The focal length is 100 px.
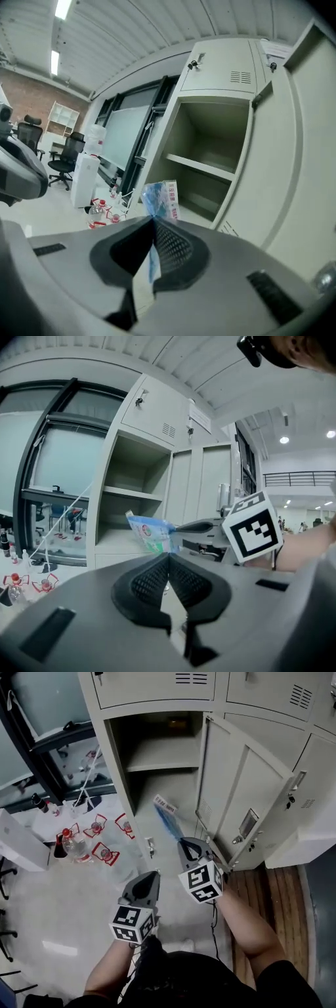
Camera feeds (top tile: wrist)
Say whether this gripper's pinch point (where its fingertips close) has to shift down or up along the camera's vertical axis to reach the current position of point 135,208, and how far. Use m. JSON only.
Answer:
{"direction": "down", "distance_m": 0.098}

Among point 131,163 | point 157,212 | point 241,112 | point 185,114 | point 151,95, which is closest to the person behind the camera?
point 157,212

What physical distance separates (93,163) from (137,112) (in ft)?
4.067

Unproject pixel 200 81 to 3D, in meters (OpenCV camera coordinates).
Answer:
(0.128, -0.315, 0.291)

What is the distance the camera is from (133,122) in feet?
5.611

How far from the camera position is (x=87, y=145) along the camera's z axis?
3.810 ft

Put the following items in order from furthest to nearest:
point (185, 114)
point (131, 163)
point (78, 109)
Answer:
point (78, 109), point (131, 163), point (185, 114)

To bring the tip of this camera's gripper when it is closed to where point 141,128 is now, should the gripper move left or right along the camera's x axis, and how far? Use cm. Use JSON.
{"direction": "left", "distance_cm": 37.3}

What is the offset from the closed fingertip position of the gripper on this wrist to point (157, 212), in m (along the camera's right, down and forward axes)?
(0.009, 0.000, 0.007)

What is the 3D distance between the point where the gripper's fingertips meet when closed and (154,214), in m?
0.008

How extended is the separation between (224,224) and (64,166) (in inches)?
100.31

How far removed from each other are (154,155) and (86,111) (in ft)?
15.770

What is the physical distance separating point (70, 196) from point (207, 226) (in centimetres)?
212.8

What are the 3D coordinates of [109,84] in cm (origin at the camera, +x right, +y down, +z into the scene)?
(-157.8, -242.1, 202.9)

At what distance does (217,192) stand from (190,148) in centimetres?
32.0

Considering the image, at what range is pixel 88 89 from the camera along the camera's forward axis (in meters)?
2.567

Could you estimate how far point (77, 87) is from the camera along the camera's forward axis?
7.410ft

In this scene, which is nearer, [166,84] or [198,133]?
[198,133]

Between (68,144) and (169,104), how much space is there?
99.83 inches

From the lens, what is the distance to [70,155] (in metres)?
1.581

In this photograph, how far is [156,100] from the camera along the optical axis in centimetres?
141.1

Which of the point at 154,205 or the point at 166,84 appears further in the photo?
the point at 166,84

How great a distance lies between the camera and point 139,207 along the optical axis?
332 mm

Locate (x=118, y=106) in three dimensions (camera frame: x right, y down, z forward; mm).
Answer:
(-1363, -1764, 2334)

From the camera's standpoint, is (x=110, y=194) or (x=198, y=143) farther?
(x=110, y=194)

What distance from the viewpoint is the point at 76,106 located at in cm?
259.1

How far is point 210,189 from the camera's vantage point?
61.1cm
